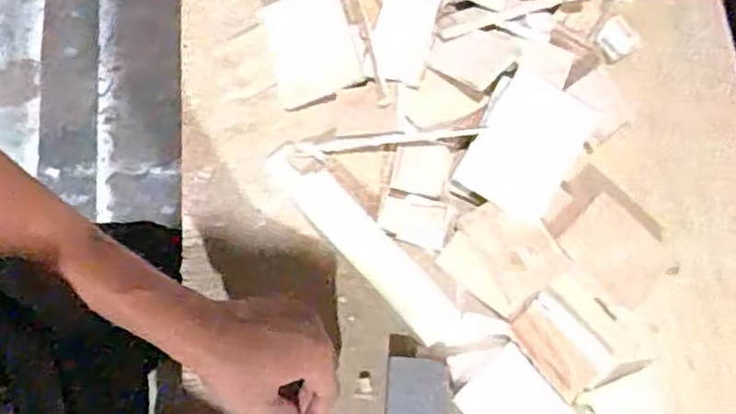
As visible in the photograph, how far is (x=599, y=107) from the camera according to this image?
2.072 feet

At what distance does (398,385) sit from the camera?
574 millimetres

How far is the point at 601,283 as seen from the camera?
0.589 meters

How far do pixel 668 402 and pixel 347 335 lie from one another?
264 mm

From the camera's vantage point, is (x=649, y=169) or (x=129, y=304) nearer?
(x=129, y=304)

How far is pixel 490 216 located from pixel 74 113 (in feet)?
3.754

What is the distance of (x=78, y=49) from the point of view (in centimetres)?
150.2

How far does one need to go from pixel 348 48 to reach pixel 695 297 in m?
0.369

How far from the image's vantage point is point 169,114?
1459 mm

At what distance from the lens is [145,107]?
4.801 feet

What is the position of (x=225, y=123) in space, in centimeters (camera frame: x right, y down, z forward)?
(-12.9, -7.5, 64.1)

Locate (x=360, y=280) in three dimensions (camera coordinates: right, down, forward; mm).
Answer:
(-7, 62, 600)

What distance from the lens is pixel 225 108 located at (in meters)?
0.647

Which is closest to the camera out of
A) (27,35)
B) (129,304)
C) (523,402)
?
(129,304)

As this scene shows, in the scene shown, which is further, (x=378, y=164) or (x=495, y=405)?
(x=378, y=164)

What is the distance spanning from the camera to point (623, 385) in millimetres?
567

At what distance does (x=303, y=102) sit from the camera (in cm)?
64.1

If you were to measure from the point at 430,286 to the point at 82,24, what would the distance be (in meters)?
1.237

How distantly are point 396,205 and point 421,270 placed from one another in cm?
5.8

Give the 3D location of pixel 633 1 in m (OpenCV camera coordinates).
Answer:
(0.249, -0.193, 0.666)

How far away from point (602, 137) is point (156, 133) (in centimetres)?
104.2

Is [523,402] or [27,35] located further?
[27,35]

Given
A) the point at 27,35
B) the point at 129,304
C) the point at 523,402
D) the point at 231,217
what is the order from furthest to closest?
the point at 27,35 > the point at 231,217 > the point at 523,402 > the point at 129,304
